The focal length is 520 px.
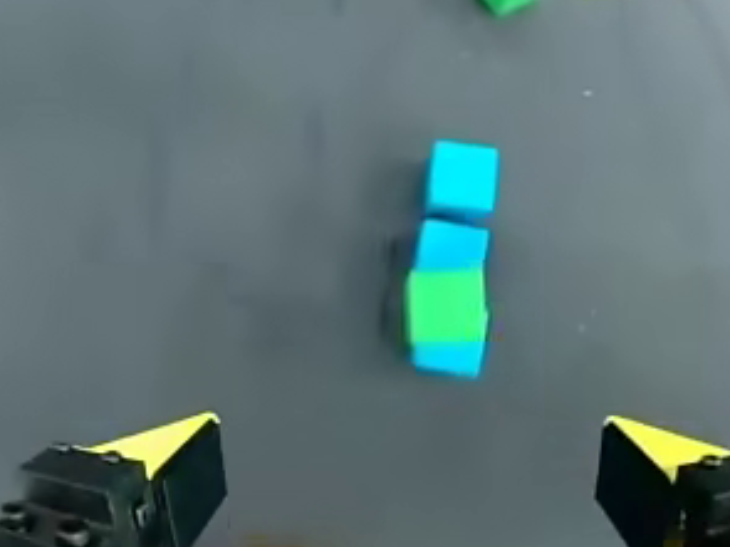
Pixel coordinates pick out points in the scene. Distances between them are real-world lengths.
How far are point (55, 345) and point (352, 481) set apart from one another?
7.17 inches

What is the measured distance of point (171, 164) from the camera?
269 mm

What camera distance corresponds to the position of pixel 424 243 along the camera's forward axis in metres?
0.24

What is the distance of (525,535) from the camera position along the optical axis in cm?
25.4

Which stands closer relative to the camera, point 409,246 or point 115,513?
point 115,513

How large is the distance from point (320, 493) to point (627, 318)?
0.19m

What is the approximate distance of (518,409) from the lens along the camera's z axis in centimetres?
26.0

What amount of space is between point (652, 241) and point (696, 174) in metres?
0.06

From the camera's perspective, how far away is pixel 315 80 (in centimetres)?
27.3

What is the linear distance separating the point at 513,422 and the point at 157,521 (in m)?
0.21

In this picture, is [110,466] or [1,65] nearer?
[110,466]

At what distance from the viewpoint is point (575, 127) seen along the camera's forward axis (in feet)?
0.89

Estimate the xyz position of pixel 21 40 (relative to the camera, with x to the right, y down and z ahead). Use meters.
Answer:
(-0.241, -0.152, 0.275)

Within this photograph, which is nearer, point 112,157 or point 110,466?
point 110,466

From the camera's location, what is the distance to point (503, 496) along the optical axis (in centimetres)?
25.6

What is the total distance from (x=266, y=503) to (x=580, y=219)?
0.23 meters

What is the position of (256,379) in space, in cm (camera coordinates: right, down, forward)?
(-5.6, 5.5, 26.1)

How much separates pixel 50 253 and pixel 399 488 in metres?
0.23

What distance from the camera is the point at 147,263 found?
0.27 m

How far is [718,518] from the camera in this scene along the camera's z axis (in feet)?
0.20

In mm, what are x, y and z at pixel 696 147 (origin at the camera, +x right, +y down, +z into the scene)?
(207, -77, 272)
